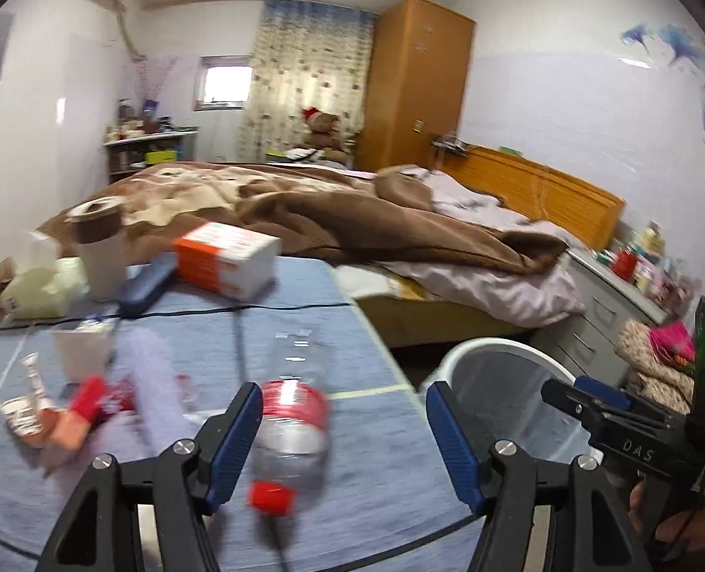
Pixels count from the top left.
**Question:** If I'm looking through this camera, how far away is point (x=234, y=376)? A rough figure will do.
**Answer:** 0.27 m.

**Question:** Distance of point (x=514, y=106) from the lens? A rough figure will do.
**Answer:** 1.44 m.

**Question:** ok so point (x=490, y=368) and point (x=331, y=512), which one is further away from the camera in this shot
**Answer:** Point (x=490, y=368).

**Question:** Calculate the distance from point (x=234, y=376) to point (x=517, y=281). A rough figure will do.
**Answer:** 0.80 m.

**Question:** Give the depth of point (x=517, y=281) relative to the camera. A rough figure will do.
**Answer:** 0.79 m.

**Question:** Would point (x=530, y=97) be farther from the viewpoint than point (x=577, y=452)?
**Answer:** Yes.

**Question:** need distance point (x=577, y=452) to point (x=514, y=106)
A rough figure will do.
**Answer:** 1.91 m.

